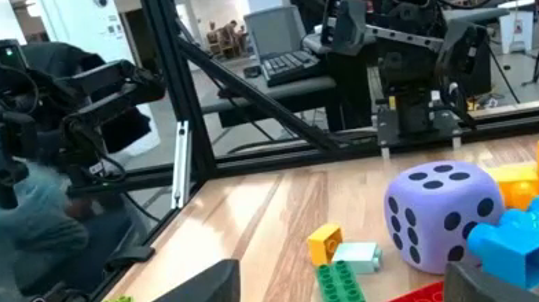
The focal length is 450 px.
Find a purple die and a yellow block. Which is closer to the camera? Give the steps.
Purple die: pixel (443, 198), depth ≈ 36.3 cm
Yellow block: pixel (323, 242), depth ≈ 44.4 cm
Depths: 36.3 < 44.4
Closer to the camera: purple die
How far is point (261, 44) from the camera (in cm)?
319.7
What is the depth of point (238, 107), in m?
1.00
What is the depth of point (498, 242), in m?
0.31
